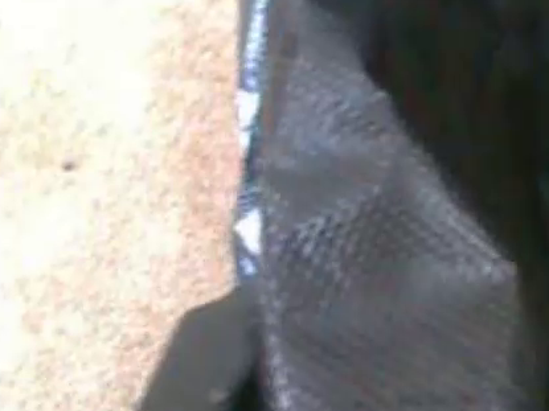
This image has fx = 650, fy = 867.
What's the camera depth reading for the surface at (162,181)?
Answer: 38.4 cm
Distance of the surface at (93,27) from the lens?
Answer: 41.0 cm
How much distance separates the camera from the surface at (36,177)?
Answer: 37.8 cm
What distance is the surface at (197,28) from the camera at?
Answer: 41.7 cm
